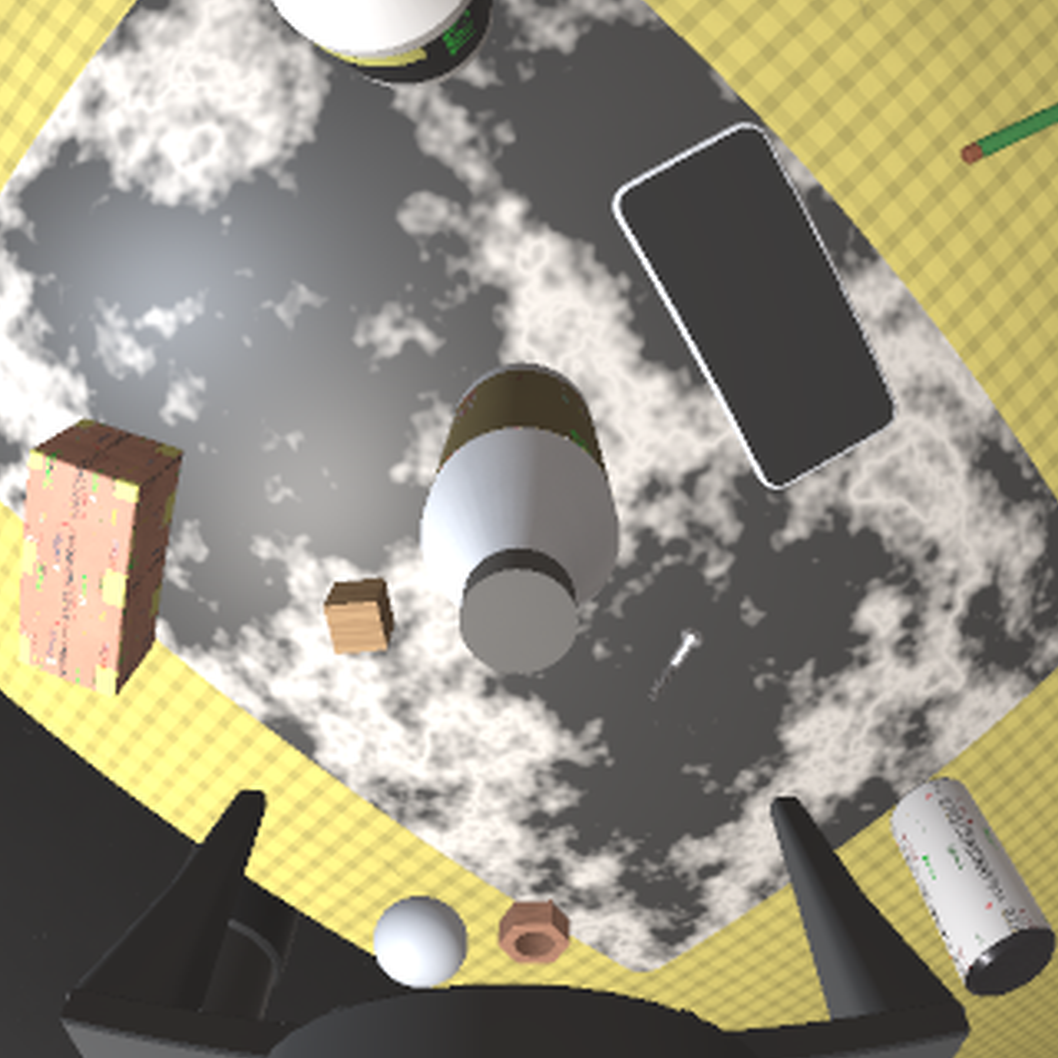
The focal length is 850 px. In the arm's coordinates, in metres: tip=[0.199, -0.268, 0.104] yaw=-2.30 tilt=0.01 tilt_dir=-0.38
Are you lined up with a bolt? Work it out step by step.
Bolt: pixel (676, 659)
Going straight down, the gripper lands at: (522, 599)
Gap right in the image ~ 0.077 m
Gap up in the image ~ -0.119 m
Image right, in the arm's axes = (cos(yaw), sin(yaw)) = (cos(-2.30), sin(-2.30)) = (-0.666, -0.746)
Image up, in the arm's axes = (-sin(yaw), cos(yaw)) = (0.746, -0.666)
Move = gap right * image right + gap up * image up = 0.077 * (-0.666, -0.746) + (-0.119) * (0.746, -0.666) = (-0.140, 0.022) m
New position = tip + move = (0.199, -0.268) + (-0.140, 0.022) = (0.059, -0.246) m
Distance to move = sqrt((-0.140)**2 + 0.022**2) = 0.142 m
Lined up (within 0.02 m)? 0.142 >= 0.02, so no
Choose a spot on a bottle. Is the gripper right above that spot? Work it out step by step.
Bottle: pixel (520, 517)
Going straight down, the gripper lands at: (522, 599)
Gap right in the image ~ -0.001 m
Gap up in the image ~ 0.010 m
Image right, in the arm's axes = (cos(yaw), sin(yaw)) = (cos(-2.30), sin(-2.30)) = (-0.666, -0.746)
Image up, in the arm's axes = (-sin(yaw), cos(yaw)) = (0.746, -0.666)
Move = gap right * image right + gap up * image up = -0.001 * (-0.666, -0.746) + 0.010 * (0.746, -0.666) = (0.008, -0.006) m
New position = tip + move = (0.199, -0.268) + (0.008, -0.006) = (0.207, -0.274) m
Distance to move = sqrt(0.008**2 + (-0.006)**2) = 0.010 m
Lined up (within 0.02 m)? 0.010 < 0.02, so yes
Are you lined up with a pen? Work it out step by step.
Pen: pixel (1023, 130)
Going straight down, the gripper lands at: (522, 599)
Gap right in the image ~ 0.224 m
Gap up in the image ~ 0.147 m
Image right, in the arm's axes = (cos(yaw), sin(yaw)) = (cos(-2.30), sin(-2.30)) = (-0.666, -0.746)
Image up, in the arm's axes = (-sin(yaw), cos(yaw)) = (0.746, -0.666)
Move = gap right * image right + gap up * image up = 0.224 * (-0.666, -0.746) + 0.147 * (0.746, -0.666) = (-0.040, -0.265) m
New position = tip + move = (0.199, -0.268) + (-0.040, -0.265) = (0.159, -0.533) m
Distance to move = sqrt((-0.040)**2 + (-0.265)**2) = 0.268 m
Lined up (within 0.02 m)? 0.268 >= 0.02, so no
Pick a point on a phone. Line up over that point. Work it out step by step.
Phone: pixel (758, 302)
Going straight down, the gripper lands at: (522, 599)
Gap right in the image ~ 0.099 m
Gap up in the image ~ 0.055 m
Image right, in the arm's axes = (cos(yaw), sin(yaw)) = (cos(-2.30), sin(-2.30)) = (-0.666, -0.746)
Image up, in the arm's axes = (-sin(yaw), cos(yaw)) = (0.746, -0.666)
Move = gap right * image right + gap up * image up = 0.099 * (-0.666, -0.746) + 0.055 * (0.746, -0.666) = (-0.025, -0.110) m
New position = tip + move = (0.199, -0.268) + (-0.025, -0.110) = (0.174, -0.378) m
Distance to move = sqrt((-0.025)**2 + (-0.110)**2) = 0.113 m
Lined up already (within 0.02 m)? 0.113 >= 0.02, so no
